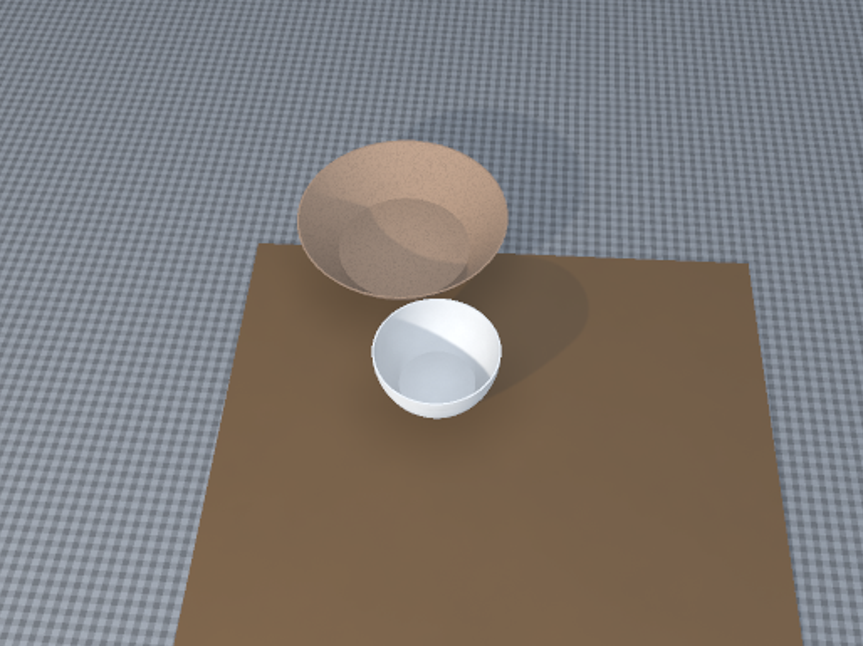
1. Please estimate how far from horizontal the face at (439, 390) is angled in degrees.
0 degrees
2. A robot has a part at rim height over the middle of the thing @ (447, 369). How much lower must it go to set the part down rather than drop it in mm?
38 millimeters
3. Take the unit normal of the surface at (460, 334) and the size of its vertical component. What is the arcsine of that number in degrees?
26 degrees
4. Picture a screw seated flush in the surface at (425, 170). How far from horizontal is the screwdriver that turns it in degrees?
36 degrees
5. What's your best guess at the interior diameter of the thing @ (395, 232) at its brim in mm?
143 millimeters
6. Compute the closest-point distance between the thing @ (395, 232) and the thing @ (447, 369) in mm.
5 millimeters
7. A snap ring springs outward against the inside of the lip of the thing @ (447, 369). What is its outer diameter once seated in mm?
79 millimeters
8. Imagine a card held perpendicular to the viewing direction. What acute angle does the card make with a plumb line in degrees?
54 degrees
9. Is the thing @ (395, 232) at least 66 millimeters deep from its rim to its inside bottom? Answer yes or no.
no
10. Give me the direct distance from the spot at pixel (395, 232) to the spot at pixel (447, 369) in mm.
125 millimeters
